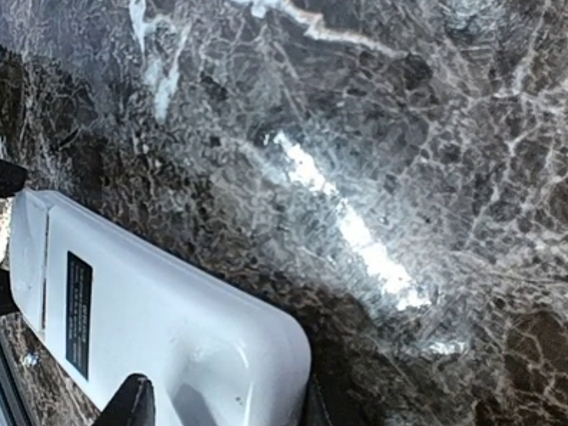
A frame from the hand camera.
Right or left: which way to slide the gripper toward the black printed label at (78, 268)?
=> The black printed label at (78, 268)? left.
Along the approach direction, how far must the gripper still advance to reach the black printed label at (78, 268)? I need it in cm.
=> 4.5 centimetres forward.
